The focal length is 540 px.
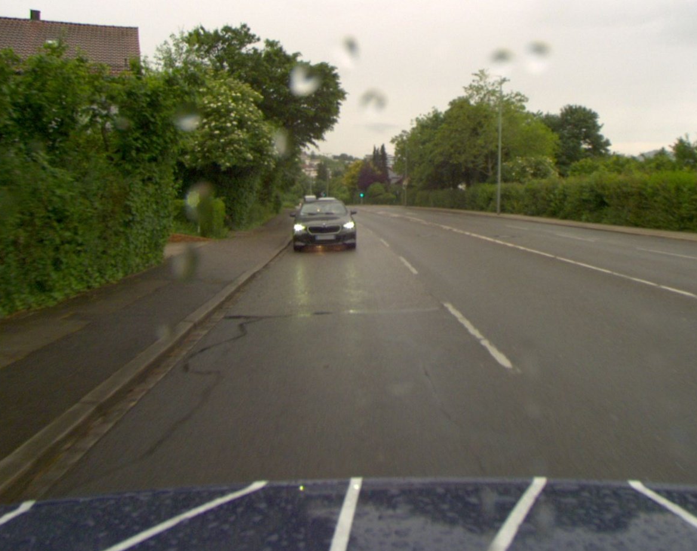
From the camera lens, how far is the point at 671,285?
8358mm

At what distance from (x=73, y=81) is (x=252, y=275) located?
16.3 ft

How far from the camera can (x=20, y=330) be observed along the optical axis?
669 centimetres

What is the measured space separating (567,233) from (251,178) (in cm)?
1221

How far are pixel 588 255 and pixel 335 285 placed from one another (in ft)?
19.9

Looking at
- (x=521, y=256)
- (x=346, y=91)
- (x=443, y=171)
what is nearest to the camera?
(x=521, y=256)

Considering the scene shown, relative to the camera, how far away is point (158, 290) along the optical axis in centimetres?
954

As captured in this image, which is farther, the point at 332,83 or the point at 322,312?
the point at 332,83

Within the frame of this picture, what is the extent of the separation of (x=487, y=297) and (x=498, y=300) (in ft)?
0.56

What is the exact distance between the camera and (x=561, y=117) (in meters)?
69.9

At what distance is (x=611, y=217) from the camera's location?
1001 inches

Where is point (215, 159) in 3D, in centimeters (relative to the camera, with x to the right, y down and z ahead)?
(-471, -415, 1902)

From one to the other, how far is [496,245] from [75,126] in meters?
10.6

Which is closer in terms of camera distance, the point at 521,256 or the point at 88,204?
the point at 88,204

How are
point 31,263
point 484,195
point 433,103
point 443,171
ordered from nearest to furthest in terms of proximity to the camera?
point 31,263 < point 484,195 < point 443,171 < point 433,103

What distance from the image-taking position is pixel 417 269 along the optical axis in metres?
11.2

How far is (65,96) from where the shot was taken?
9.19m

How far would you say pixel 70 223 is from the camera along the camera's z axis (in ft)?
25.8

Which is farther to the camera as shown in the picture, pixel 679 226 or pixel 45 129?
pixel 679 226

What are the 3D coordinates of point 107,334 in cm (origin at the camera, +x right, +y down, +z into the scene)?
(-282, 67, 656)

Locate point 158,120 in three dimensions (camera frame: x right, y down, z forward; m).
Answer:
(-3.41, -2.79, 9.53)

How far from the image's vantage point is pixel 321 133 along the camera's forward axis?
31260 millimetres

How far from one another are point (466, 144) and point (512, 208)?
1726cm
